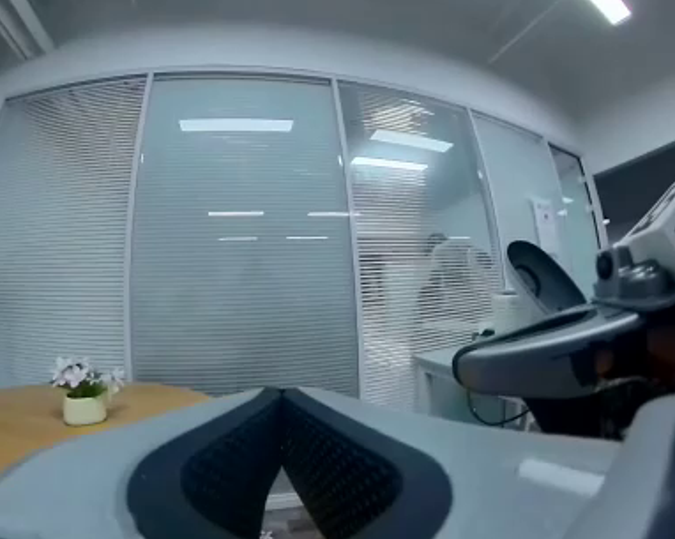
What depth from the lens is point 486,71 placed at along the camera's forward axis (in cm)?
204.7

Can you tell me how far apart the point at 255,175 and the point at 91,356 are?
1.164m

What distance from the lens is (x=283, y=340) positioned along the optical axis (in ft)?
3.867

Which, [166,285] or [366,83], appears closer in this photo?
[166,285]

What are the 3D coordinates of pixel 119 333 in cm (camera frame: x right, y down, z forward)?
(-93.7, 29.7, 90.4)

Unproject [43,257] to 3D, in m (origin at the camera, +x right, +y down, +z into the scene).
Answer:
(-1.361, -0.045, 0.779)

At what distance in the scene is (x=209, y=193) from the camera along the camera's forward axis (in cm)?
111.3

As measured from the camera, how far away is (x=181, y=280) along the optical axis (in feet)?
3.393

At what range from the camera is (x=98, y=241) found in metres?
0.898

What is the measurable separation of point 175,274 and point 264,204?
529 millimetres

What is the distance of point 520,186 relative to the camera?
1.952 metres

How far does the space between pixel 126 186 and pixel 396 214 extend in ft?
4.611

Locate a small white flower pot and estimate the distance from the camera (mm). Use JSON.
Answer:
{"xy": [85, 410], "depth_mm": 463}

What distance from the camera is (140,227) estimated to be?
98.0cm

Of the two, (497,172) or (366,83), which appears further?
(497,172)

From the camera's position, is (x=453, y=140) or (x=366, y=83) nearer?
(x=366, y=83)

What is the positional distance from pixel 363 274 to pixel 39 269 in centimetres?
161.3

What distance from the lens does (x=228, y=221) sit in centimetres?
113.6
